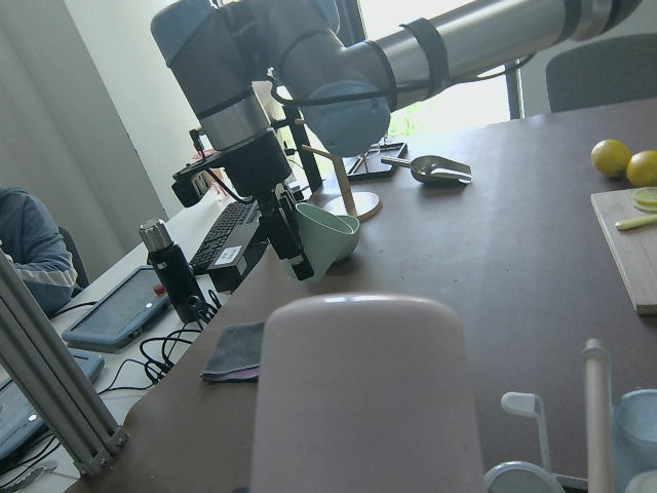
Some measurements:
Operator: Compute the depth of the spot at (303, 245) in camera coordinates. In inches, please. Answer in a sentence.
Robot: I'd estimate 25.0 inches.
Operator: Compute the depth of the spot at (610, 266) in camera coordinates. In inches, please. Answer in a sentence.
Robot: I'd estimate 30.5 inches.
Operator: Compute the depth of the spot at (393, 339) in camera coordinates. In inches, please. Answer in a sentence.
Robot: I'd estimate 3.3 inches.
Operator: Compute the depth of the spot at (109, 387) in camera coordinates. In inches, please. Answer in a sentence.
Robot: I'd estimate 38.4 inches.
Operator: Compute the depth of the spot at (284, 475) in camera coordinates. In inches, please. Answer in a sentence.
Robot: I'd estimate 3.2 inches.
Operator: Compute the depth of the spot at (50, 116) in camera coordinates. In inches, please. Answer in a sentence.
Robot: I'd estimate 84.8 inches.
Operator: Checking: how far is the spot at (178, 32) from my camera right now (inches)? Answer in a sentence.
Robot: It's about 19.3 inches away.
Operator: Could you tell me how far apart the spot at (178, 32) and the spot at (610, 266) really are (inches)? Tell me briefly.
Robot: Around 28.4 inches, point to point.
